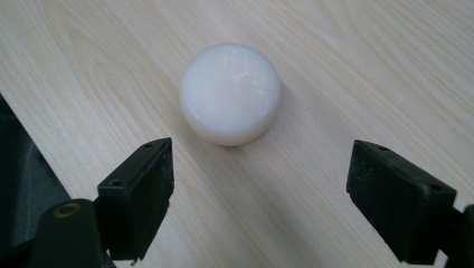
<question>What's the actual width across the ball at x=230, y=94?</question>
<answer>About 6.3 cm across.</answer>
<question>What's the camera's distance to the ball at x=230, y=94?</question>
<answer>Somewhere near 14.8 cm.</answer>
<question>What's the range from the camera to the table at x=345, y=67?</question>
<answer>I'd estimate 19.3 cm.</answer>
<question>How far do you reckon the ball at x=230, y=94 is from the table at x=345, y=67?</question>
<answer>It's about 10.5 cm.</answer>
